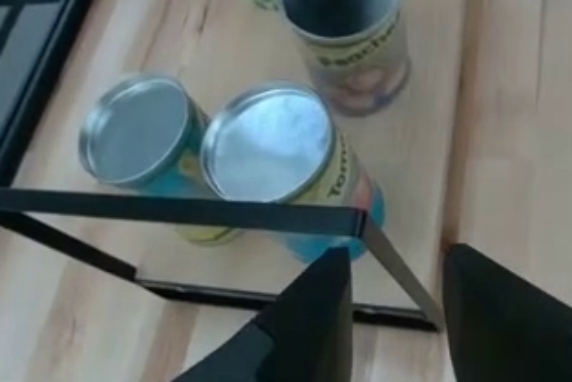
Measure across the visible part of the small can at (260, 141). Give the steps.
True size ≈ 7.6 cm
Opposite edges: (207, 132), (356, 158)
Size in pixels = √((356 − 207)² + (158 − 132)²) = 151 px
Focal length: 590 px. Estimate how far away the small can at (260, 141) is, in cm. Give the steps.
Distance from the camera = focal length × true size ÷ size in pixels = 590 × 7.6 ÷ 151 = 29.7 cm
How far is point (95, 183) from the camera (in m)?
0.504
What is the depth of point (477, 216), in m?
0.390
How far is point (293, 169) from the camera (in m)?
0.278
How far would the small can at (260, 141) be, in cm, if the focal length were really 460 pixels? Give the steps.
Distance from the camera = focal length × true size ÷ size in pixels = 460 × 7.6 ÷ 151 = 23.2 cm
